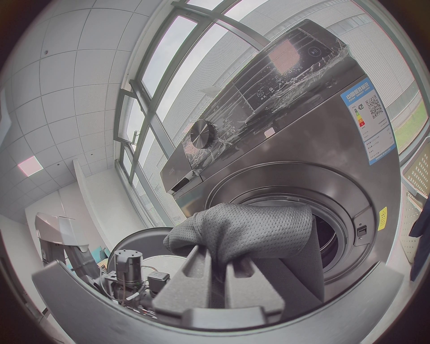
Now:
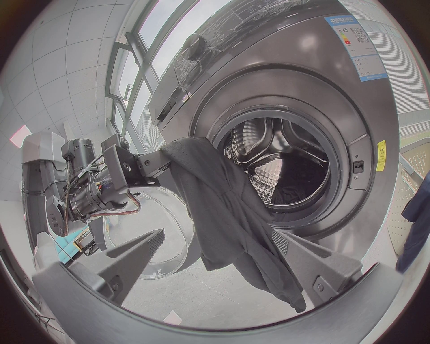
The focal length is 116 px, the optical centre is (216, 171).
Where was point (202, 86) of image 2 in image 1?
[215, 174]
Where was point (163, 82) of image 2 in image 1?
[174, 158]
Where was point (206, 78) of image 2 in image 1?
[218, 167]
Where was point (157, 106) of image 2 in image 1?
[171, 180]
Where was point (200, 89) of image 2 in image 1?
[213, 176]
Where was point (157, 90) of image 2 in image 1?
[168, 164]
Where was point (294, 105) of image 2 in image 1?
[304, 195]
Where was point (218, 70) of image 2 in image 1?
[230, 162]
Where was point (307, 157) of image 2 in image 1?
hidden
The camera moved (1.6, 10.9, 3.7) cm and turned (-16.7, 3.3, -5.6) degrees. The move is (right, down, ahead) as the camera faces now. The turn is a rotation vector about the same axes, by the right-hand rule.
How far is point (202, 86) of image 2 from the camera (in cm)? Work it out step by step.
In image 1: (215, 174)
Lens distortion: too large to triangulate
Depth ≈ 20.9 cm
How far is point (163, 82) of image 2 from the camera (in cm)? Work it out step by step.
In image 1: (174, 158)
Lens distortion: too large to triangulate
Depth ≈ 25.7 cm
